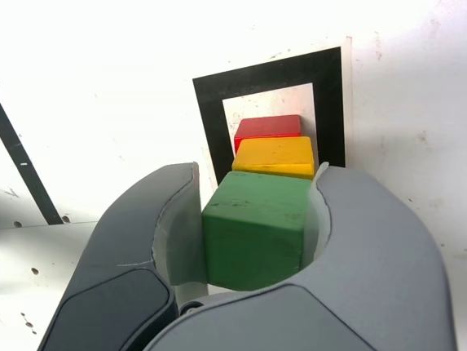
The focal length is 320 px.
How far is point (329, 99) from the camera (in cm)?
21.0
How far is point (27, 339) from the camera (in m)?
0.462
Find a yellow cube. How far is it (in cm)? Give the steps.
Position in the image: (286, 157)
Endpoints: (238, 149), (312, 158)
Size in pixels = √((312 - 238)² + (158 - 149)²) = 75 px
Real size ≈ 4.1 cm
Depth = focal length × real size / size in pixels = 320 × 4.1 / 75 = 17.5 cm
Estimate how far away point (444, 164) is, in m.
0.214
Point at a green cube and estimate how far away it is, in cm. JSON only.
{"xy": [253, 215], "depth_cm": 12.2}
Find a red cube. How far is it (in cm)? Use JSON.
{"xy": [281, 126], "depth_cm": 20.3}
